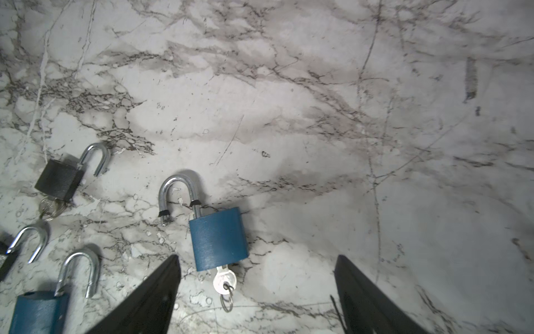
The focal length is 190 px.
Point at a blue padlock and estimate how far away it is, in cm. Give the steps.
Position in the image: (217, 231)
Edges: (193, 248), (240, 214)
Size in the image = sqrt((240 - 193)^2 + (248 - 214)^2) = 58 px
Physical size: about 4.6 cm
Distance = focal length * physical size / size in the image = 190 * 4.6 / 58 = 15.1 cm
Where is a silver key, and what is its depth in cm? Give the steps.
Position in the image: (225, 276)
Edges: (213, 280), (236, 280)
Size in the image = 236 - 213 = 23 px
Physical size: about 1.9 cm
Distance = focal length * physical size / size in the image = 190 * 1.9 / 23 = 15.7 cm
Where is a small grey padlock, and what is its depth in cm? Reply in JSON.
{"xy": [60, 177], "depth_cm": 17.9}
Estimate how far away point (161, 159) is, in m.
0.186
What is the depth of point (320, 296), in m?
0.151
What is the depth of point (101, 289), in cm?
16.5
